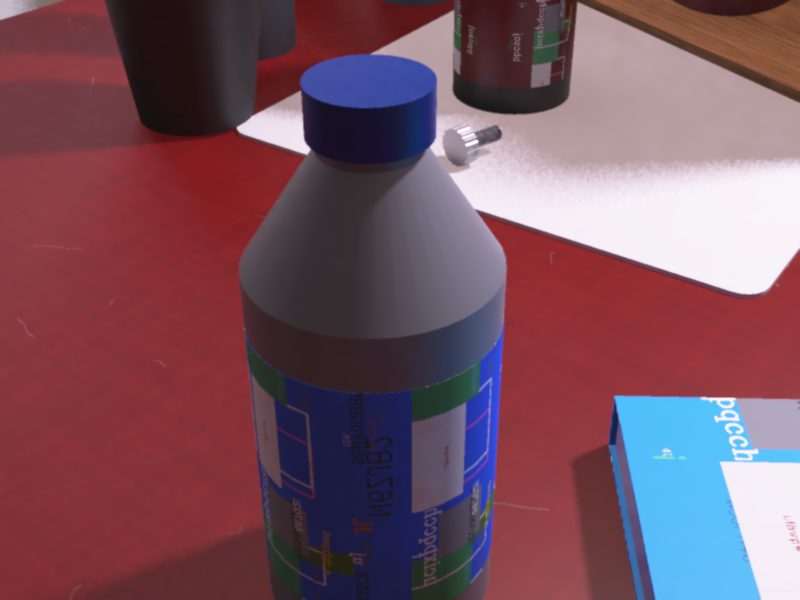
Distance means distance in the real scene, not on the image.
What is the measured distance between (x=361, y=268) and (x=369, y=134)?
0.096 ft

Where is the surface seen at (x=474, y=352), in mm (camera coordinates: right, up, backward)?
(17, -12, -257)

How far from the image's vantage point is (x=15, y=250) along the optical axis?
0.48 metres

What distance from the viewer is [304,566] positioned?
29.0 cm

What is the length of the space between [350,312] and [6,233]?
30.1 cm

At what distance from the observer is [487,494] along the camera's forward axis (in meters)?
0.29

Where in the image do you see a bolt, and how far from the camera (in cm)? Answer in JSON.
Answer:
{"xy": [467, 142], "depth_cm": 52.8}

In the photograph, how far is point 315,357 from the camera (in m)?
0.25

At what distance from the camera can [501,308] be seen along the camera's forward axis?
264 millimetres

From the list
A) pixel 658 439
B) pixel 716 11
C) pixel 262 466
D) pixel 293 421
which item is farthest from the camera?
pixel 716 11

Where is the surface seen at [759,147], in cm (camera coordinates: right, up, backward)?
(18.0, 7.6, -55.5)

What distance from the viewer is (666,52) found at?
0.66 m

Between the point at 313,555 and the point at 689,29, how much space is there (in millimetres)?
496

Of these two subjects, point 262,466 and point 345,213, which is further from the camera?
point 262,466

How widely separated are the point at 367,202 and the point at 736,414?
170mm

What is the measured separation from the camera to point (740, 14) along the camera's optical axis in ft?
2.23

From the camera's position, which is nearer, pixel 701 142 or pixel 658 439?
pixel 658 439

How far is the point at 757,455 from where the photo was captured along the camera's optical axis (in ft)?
1.10
